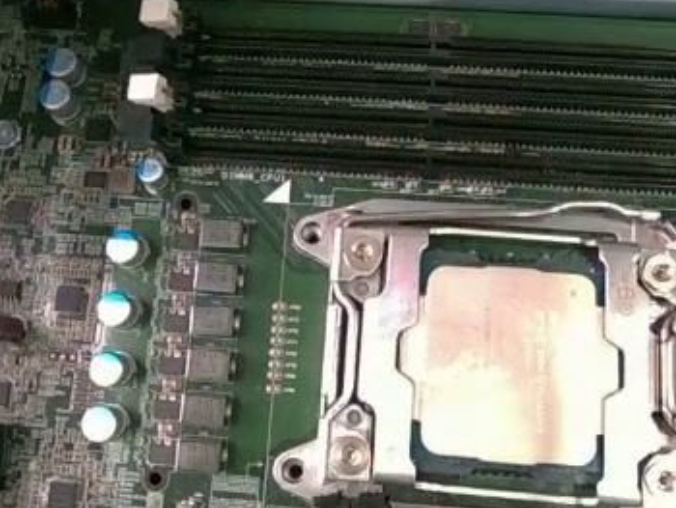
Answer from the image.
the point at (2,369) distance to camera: 0.182 m.
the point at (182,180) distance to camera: 0.191 m.
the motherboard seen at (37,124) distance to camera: 0.195 m.
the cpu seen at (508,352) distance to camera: 0.175 m.
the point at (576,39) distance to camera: 0.197 m.
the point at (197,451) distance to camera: 0.172 m.
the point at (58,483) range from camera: 0.177 m.
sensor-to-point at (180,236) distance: 0.187 m.
